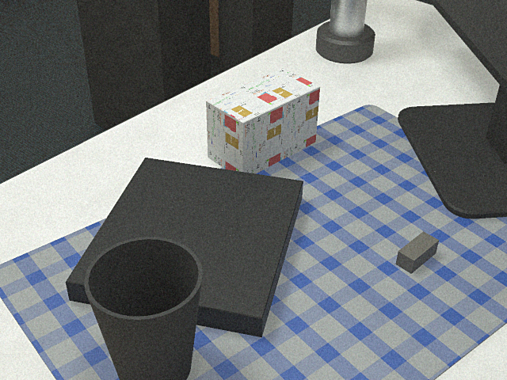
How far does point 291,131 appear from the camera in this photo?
2.557 ft

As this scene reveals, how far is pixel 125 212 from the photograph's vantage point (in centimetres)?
67.3

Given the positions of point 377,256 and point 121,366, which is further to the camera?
point 377,256

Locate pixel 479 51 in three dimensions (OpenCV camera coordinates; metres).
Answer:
(0.267, -0.163, 0.800)

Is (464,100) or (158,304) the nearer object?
(158,304)

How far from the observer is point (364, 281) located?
636 mm

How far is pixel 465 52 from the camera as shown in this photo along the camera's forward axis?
40.58 inches

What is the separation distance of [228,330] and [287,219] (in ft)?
0.445

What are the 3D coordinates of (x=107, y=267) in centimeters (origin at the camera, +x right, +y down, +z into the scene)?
(-11.1, 5.9, 51.5)

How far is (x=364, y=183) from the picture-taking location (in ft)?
2.490

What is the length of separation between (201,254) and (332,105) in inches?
14.03

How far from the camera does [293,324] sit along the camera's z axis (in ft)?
1.946

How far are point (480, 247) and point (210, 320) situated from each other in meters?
0.285

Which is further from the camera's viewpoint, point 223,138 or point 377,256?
point 223,138

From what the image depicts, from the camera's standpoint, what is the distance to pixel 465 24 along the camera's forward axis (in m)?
0.833

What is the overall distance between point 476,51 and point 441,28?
312mm

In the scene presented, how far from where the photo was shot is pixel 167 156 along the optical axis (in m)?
0.800
